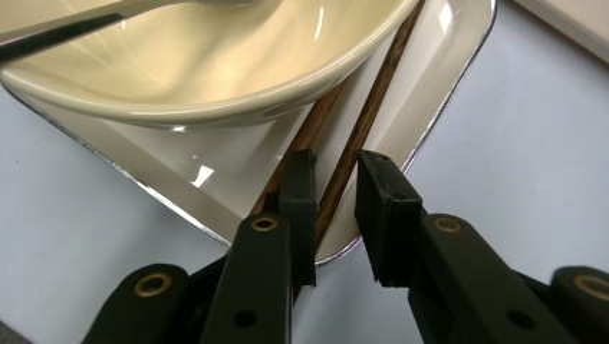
Prompt: What's the depth of the spot at (101, 25) in this frame? Reply in plain English.
Response: It's roughly 2.9 in from the lens.

Prompt: What's the depth of the spot at (283, 118) in this frame? Reply in plain English.
Response: It's roughly 5.0 in from the lens.

Prompt: What's the depth of the spot at (487, 285) in this frame? Reply in plain English.
Response: It's roughly 2.1 in from the lens.

Prompt: What's the depth of the spot at (233, 172) in this frame? Reply in plain English.
Response: It's roughly 4.9 in from the lens.

Prompt: What's the depth of the spot at (121, 182) in this frame? Reply in plain English.
Response: It's roughly 4.8 in from the lens.

Prompt: What's the depth of the spot at (433, 185) in this frame? Reply in plain English.
Response: It's roughly 5.1 in from the lens.

Prompt: What distance is the spot at (588, 251) from the camera at? Reply in plain English.
Response: Its depth is about 5.2 in.

